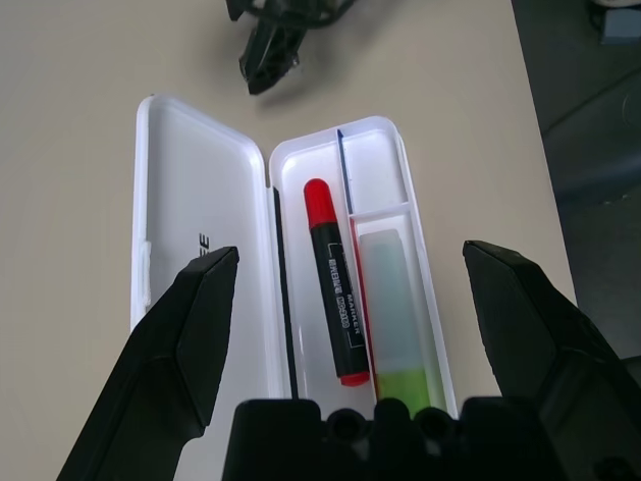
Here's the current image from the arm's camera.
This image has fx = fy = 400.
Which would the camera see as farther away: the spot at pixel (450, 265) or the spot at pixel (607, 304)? the spot at pixel (607, 304)
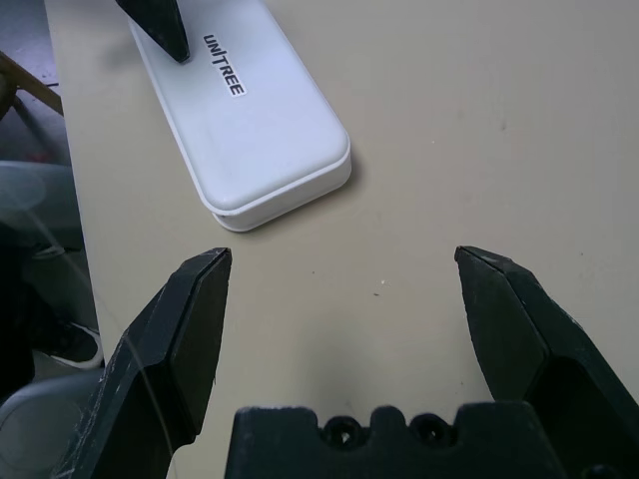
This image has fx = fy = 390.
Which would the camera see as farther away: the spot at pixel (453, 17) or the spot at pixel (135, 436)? the spot at pixel (453, 17)
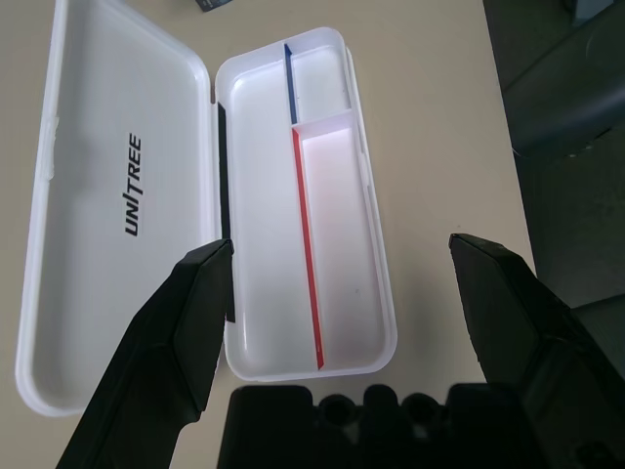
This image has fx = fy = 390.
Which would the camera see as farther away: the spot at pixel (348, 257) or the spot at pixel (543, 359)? the spot at pixel (348, 257)
